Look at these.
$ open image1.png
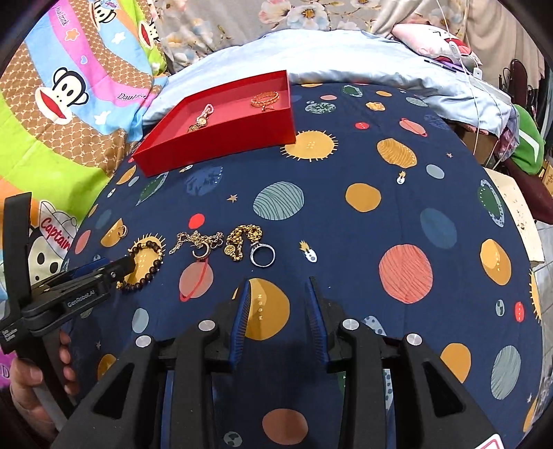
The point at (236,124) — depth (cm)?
22.9
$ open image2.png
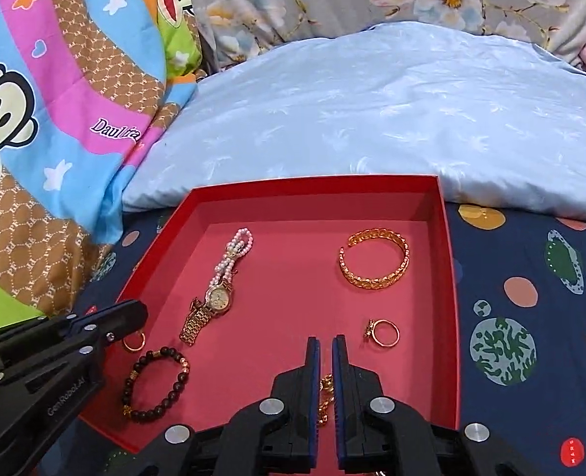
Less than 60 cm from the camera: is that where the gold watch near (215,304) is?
yes
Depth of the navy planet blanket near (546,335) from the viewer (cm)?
15.0
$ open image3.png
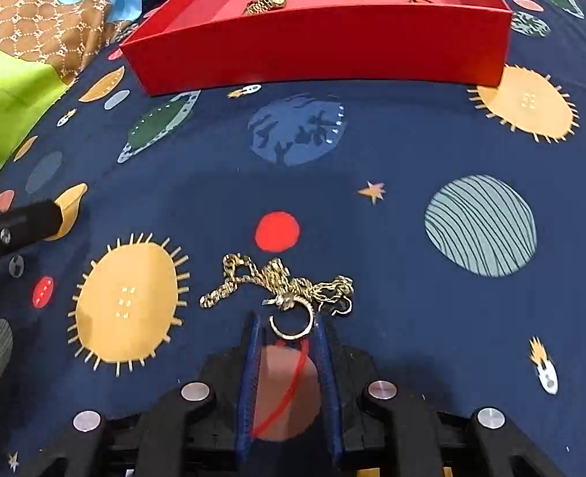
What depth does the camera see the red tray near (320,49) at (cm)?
18.0
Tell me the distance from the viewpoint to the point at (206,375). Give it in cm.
8.8
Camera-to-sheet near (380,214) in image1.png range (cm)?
17.4
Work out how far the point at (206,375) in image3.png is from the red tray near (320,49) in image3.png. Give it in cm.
17.4
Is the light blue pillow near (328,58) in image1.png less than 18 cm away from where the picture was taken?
no
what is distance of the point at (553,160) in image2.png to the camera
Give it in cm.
24.1
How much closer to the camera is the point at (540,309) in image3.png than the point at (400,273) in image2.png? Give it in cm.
11.1
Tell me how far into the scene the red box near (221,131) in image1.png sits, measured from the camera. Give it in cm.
23.6
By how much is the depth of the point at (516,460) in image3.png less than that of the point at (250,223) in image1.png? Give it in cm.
14.6
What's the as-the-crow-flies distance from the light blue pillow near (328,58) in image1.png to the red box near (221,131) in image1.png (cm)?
47.2
